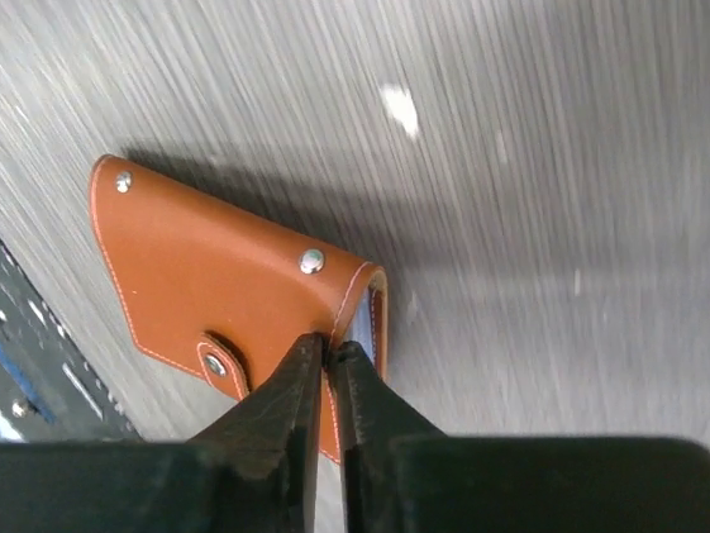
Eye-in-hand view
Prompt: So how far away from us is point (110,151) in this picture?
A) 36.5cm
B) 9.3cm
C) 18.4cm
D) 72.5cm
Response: C) 18.4cm

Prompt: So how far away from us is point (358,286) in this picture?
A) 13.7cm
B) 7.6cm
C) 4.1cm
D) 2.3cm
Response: A) 13.7cm

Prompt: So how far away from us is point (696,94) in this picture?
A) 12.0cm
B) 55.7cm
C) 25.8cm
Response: A) 12.0cm

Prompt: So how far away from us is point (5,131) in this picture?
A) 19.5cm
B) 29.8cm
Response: A) 19.5cm

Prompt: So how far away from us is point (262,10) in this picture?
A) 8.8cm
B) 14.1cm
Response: B) 14.1cm

